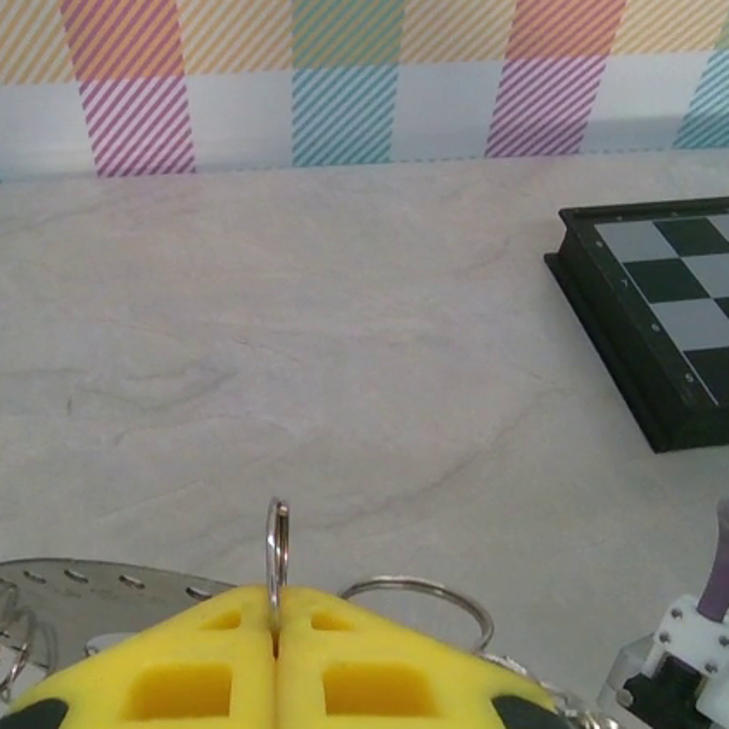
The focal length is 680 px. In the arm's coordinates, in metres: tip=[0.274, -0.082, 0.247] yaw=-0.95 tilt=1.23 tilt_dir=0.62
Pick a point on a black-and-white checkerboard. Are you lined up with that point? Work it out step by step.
Black-and-white checkerboard: pixel (714, 322)
Going straight down, the gripper lands: below the image
Offset right in the image ≈ 0.260 m
Offset up in the image ≈ 0.258 m
Image right, in the arm's axes = (cos(yaw), sin(yaw)) = (cos(-0.95), sin(-0.95)) = (0.582, -0.813)
Image up, in the arm's axes = (-sin(yaw), cos(yaw)) = (0.813, 0.582)
Move = offset right × image right + offset up × image up = 0.260 × (0.582, -0.813) + 0.258 × (0.813, 0.582) = (0.361, -0.061) m
Target = tip + move = (0.274, -0.082) + (0.361, -0.061) = (0.635, -0.143) m
Length of the move = √(0.361² + (-0.061)²) = 0.366 m
Lined up (within 0.02 m)? 0.366 ≥ 0.02, so no
